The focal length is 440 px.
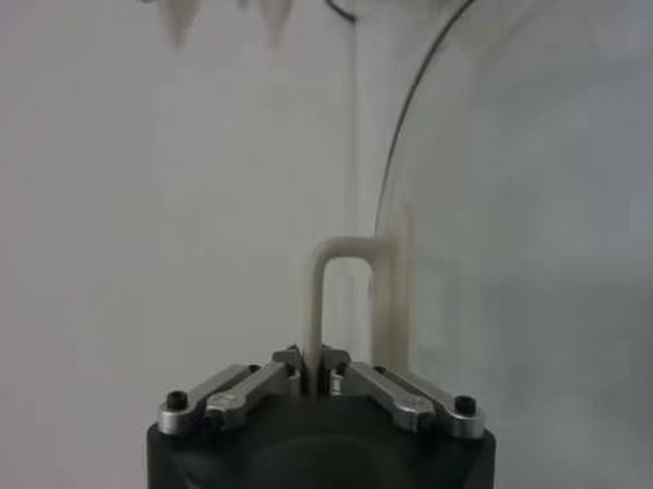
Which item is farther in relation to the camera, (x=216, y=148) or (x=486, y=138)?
(x=216, y=148)

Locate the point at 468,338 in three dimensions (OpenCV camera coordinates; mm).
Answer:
(94, 62, 299)

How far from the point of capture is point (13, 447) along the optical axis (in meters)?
0.50

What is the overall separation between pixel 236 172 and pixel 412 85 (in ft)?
0.84

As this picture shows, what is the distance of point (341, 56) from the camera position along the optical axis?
0.58 meters

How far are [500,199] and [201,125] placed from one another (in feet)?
1.33

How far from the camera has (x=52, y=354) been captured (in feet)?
1.68

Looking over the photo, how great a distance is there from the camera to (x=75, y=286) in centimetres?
51.9

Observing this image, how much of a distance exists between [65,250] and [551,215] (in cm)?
52.6

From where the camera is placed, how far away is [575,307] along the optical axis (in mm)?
208

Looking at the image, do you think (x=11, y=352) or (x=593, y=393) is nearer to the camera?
(x=593, y=393)

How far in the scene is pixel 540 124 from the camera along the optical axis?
22.9 centimetres

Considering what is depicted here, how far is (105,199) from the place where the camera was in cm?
52.7

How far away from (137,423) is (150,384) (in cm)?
5.0

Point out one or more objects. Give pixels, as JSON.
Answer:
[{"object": "handle", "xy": [314, 295]}]

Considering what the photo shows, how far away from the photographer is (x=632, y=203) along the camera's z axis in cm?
17.9

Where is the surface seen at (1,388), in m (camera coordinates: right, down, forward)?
(-0.400, 0.178, 0.503)

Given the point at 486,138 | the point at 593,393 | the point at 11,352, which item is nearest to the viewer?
the point at 593,393
